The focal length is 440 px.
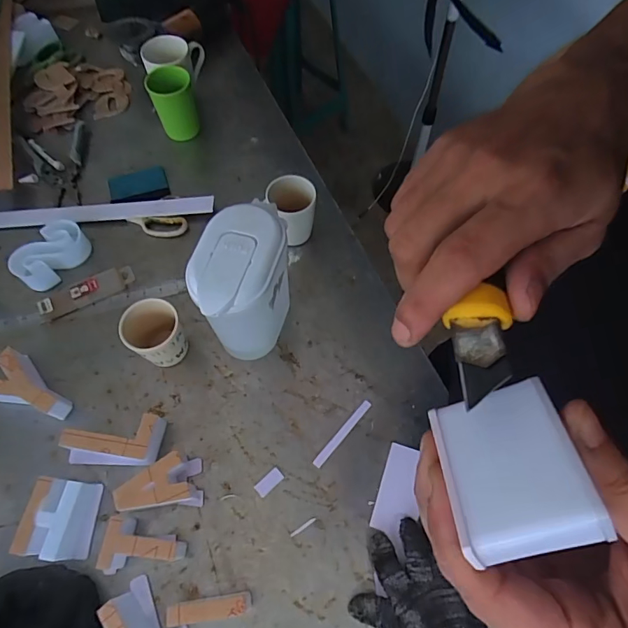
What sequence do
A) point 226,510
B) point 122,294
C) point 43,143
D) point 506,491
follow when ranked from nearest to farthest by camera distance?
point 506,491 → point 226,510 → point 122,294 → point 43,143

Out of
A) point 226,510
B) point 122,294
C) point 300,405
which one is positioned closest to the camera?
point 226,510

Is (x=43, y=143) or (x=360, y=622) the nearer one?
(x=360, y=622)

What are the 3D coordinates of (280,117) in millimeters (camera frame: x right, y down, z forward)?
(-66, -385, 863)

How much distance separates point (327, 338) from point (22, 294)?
48.9cm

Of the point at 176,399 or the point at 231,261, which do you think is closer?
the point at 231,261

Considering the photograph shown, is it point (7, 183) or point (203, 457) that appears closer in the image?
point (203, 457)

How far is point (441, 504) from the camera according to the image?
0.530 feet

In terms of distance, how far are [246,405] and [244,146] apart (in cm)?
48.6

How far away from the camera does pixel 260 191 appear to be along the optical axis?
799mm

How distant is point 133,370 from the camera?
2.058 ft

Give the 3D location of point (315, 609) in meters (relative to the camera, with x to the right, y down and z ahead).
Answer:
(0.001, 0.335, 0.500)

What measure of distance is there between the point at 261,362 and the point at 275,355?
0.02 m

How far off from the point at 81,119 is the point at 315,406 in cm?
72.9

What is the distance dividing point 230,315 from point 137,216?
37.3 centimetres

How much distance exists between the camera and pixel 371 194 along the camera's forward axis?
1.84 meters

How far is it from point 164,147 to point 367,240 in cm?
93.0

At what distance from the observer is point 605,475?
0.15 metres

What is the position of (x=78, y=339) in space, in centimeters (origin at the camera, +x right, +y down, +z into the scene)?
(-34.7, 3.8, 65.1)

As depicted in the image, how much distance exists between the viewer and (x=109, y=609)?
0.47 m

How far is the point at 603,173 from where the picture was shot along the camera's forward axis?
182 millimetres

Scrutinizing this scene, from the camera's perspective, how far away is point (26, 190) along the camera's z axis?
77.9 cm

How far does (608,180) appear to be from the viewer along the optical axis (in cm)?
18.2
